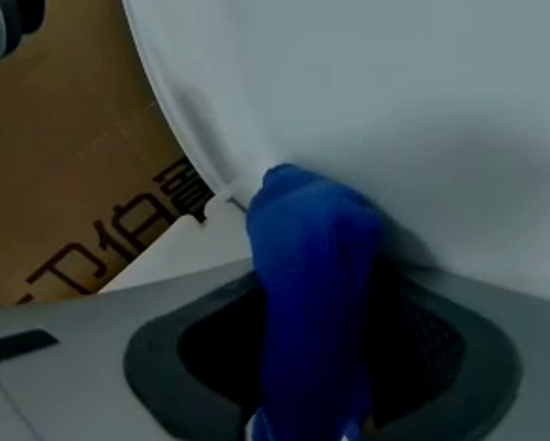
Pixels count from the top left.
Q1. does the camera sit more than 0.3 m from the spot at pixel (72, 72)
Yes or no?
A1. no

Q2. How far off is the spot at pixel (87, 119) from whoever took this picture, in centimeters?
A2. approximately 22.2 cm

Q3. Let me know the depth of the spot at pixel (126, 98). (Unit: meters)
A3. approximately 0.231 m

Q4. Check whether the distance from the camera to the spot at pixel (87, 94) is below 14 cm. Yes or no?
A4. no

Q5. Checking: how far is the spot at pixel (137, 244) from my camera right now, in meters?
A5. approximately 0.320 m

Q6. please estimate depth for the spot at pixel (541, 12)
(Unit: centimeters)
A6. approximately 2.6 cm

